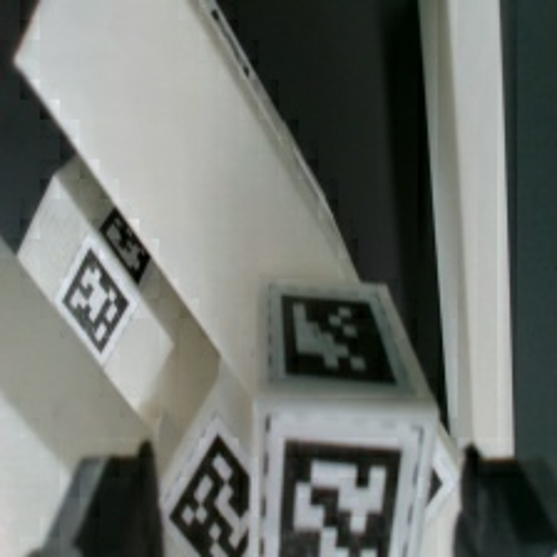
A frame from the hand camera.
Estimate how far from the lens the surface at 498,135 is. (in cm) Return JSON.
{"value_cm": 16.5}

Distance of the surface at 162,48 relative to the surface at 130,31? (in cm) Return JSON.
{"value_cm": 0.7}

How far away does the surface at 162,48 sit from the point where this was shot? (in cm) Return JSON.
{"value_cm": 8.5}

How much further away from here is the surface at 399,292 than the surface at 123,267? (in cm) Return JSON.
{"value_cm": 4.4}

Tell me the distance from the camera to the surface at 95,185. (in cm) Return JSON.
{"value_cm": 16.8}

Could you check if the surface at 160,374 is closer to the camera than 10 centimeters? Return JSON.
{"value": false}

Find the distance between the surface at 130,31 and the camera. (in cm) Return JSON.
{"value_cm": 8.4}

